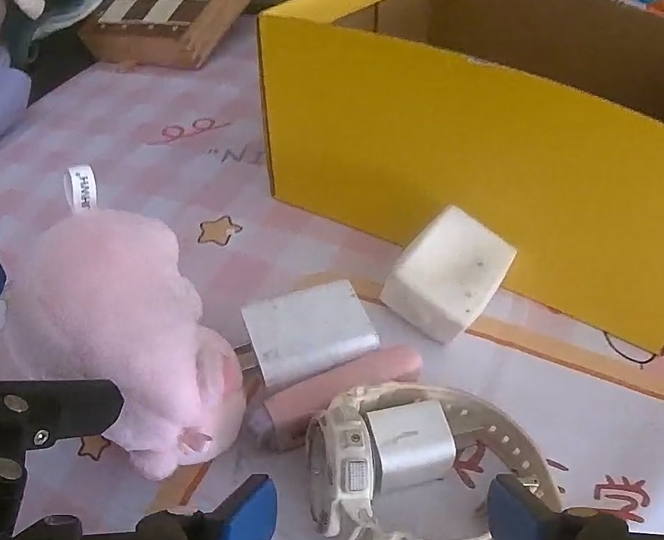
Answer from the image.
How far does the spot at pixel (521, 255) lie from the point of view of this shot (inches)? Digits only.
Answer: 10.3
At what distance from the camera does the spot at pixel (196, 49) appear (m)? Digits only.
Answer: 0.475
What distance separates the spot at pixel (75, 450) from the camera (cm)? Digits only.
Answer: 22.2
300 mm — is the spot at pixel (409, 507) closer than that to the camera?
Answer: yes
